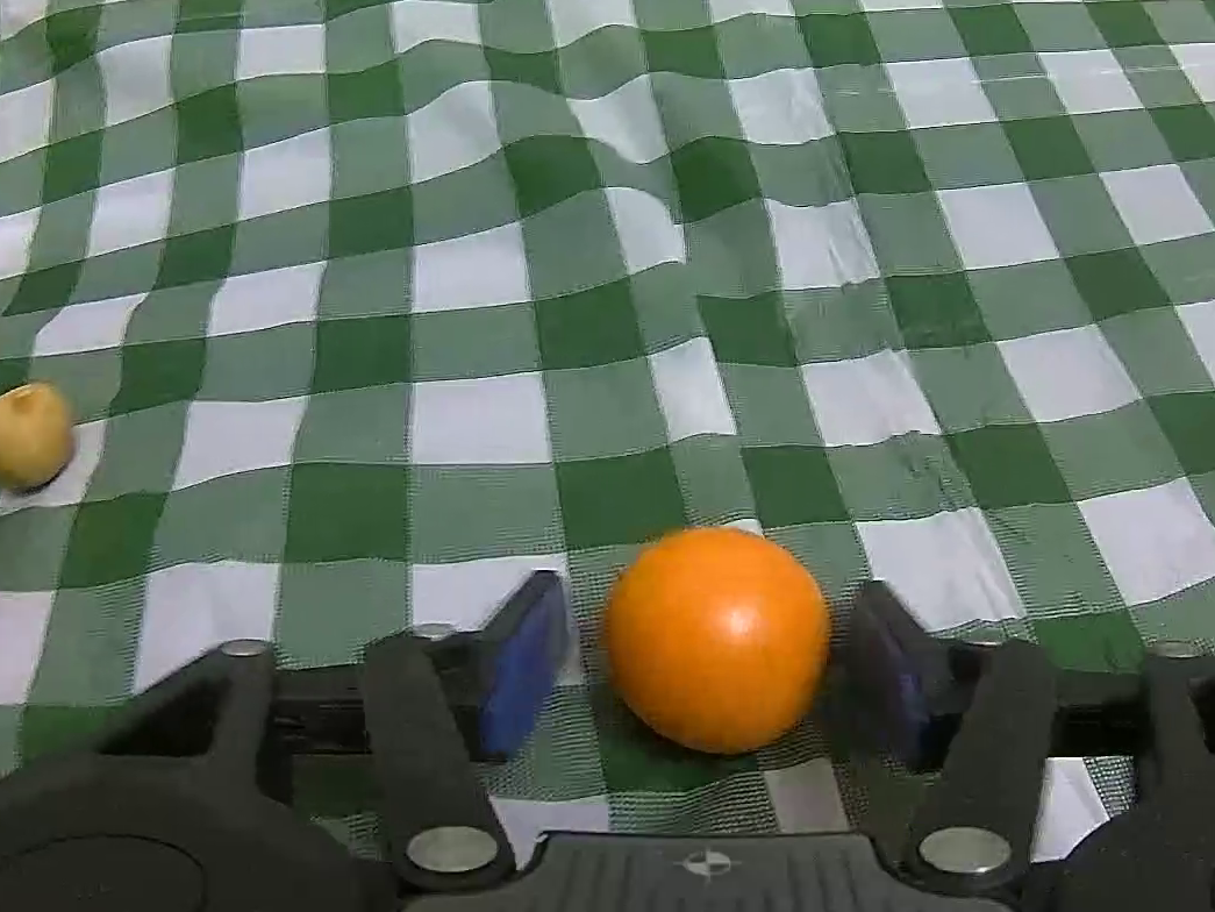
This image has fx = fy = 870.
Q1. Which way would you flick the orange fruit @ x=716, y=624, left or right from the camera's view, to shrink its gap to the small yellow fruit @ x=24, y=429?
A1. Left.

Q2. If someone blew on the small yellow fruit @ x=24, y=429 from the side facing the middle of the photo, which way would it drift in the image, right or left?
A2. Left.

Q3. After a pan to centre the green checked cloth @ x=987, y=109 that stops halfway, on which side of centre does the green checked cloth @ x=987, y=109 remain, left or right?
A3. Right.

